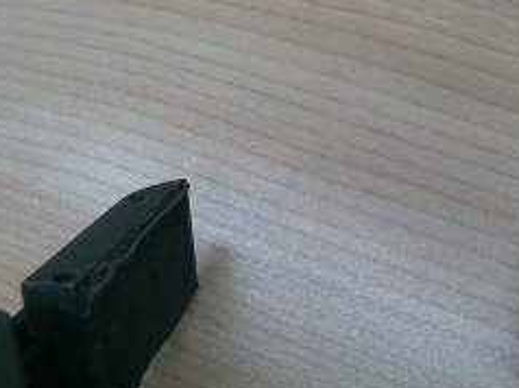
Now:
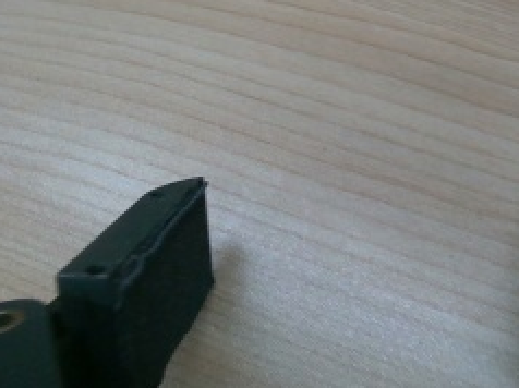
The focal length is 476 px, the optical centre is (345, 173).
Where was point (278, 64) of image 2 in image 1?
[282, 58]
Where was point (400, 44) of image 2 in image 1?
[406, 39]
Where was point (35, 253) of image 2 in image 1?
[36, 249]
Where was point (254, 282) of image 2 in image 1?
[257, 280]
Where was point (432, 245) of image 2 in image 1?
[439, 244]
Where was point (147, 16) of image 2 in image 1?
[150, 8]
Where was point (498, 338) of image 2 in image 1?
[505, 340]
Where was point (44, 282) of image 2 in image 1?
hidden
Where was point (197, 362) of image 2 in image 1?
[199, 361]
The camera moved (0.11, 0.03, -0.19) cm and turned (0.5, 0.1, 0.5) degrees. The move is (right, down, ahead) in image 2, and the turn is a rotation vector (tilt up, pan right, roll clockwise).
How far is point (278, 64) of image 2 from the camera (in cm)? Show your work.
Same point in image 1: (282, 58)
Lens distortion: small
Corrected for the turn = (282, 58) rotated by (-0.5, -0.1, -0.5) degrees = (280, 63)
Shift in x = 280 - 278 = 2 px, too small to triangulate
Estimated depth ≈ 13.4 cm
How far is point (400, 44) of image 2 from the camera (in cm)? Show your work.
Same point in image 1: (406, 39)
Lens distortion: small
Corrected for the turn = (406, 39) rotated by (-0.5, -0.1, -0.5) degrees = (404, 43)
Shift in x = 404 - 400 = 4 px, too small to triangulate
Estimated depth ≈ 13.7 cm
